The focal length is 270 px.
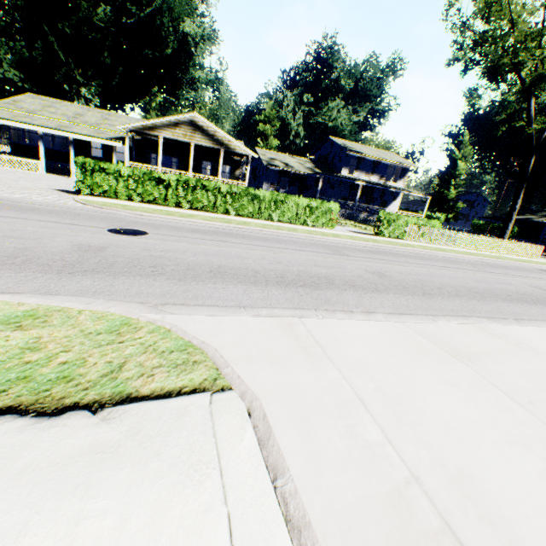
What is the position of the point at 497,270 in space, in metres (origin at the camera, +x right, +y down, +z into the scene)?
(11.83, -0.16, 14.37)

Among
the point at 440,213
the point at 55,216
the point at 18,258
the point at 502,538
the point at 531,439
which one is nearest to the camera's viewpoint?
the point at 502,538

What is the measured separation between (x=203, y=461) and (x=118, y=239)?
23.0 ft

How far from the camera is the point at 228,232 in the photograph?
37.3ft

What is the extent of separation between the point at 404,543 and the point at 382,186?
34499 mm

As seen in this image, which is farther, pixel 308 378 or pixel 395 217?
pixel 395 217

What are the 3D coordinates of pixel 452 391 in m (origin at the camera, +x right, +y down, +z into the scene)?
(2.20, 1.45, 3.35)

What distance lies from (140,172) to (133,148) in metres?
13.0

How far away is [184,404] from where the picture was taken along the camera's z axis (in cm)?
240

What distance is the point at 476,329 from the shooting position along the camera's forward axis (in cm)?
548

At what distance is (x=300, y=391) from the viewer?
2885 mm

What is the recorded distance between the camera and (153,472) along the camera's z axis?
1.84m

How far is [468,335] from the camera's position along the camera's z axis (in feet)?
16.8

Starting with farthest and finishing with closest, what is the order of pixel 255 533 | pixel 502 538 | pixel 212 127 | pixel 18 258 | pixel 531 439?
pixel 212 127 → pixel 18 258 → pixel 531 439 → pixel 502 538 → pixel 255 533

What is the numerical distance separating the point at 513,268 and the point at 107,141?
29.6 meters

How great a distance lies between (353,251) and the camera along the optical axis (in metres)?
12.2

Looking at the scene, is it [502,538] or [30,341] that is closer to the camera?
[502,538]

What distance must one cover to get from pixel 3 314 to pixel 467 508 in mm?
4927

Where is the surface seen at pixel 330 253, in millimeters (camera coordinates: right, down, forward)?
(2259, -753, 10711)

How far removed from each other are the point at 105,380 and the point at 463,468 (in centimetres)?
328

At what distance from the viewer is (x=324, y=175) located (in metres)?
29.6

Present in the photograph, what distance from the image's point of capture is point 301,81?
48812mm

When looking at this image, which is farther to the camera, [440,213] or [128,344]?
[440,213]
